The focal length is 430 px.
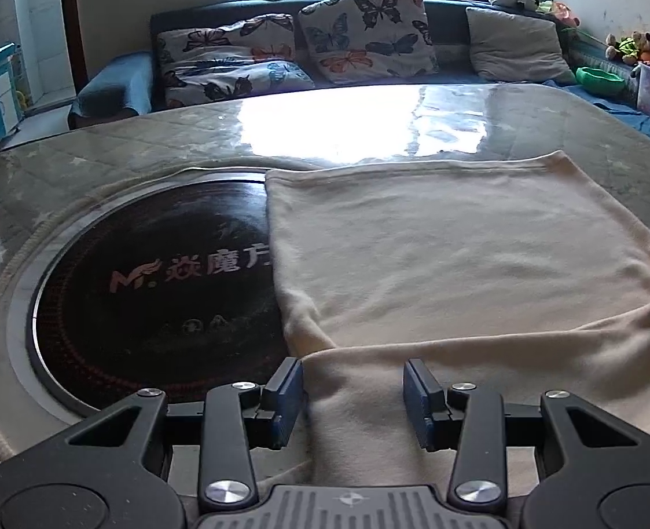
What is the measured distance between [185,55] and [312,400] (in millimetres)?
1765

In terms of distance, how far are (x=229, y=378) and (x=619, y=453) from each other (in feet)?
0.570

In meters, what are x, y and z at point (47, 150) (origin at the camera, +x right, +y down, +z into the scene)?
(-0.351, -0.140, 0.446)

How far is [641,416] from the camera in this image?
0.492ft

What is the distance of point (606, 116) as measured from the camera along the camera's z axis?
0.532 m

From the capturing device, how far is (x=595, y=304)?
0.219 metres

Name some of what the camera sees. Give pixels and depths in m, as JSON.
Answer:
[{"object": "sofa", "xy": [296, 3], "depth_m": 1.690}, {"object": "cream garment", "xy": [455, 251], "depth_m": 0.263}, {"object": "black round hob", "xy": [149, 291], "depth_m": 0.249}]

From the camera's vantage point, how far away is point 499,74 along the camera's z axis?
182.9 centimetres

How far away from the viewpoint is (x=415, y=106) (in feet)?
1.640

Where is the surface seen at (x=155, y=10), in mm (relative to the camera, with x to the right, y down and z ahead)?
(-798, -1156, 1620)

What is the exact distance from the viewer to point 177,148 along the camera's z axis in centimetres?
41.4

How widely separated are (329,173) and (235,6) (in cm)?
171.9

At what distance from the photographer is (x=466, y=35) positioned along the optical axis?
6.250 feet

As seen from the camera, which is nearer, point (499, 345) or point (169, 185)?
point (499, 345)

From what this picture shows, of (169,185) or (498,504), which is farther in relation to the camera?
(169,185)

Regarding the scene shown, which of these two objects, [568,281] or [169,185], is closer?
[568,281]

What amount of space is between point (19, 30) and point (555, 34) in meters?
4.173

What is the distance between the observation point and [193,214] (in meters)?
0.316
